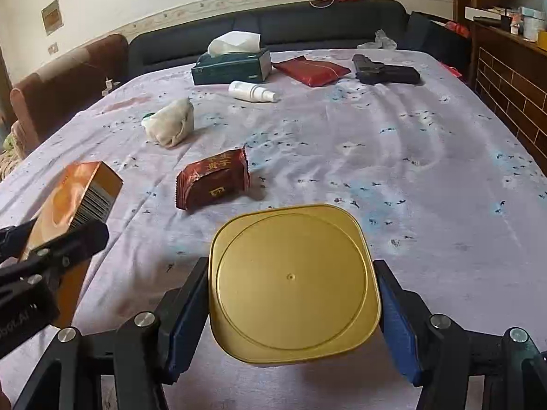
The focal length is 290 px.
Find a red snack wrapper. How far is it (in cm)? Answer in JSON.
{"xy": [221, 175], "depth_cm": 23.9}
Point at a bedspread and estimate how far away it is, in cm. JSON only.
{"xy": [449, 200], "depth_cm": 21.8}
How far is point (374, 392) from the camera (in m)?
0.12
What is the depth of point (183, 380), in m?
0.13
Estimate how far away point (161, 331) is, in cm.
6.8
